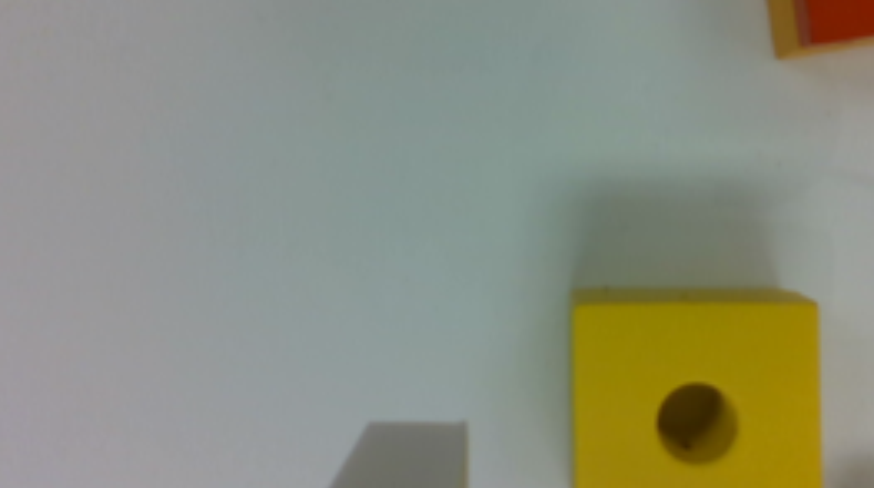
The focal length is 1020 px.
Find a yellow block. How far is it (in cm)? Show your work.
Location: (699, 409)
Opposite edges: (576, 416), (819, 416)
Size in the image = 819 - 576 = 243 px
True size ≈ 4.9 cm
Depth = focal length × true size / size in the image = 1020 × 4.9 / 243 = 20.6 cm
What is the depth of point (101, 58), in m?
0.235
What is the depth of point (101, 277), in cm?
23.6
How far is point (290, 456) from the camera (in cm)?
23.6
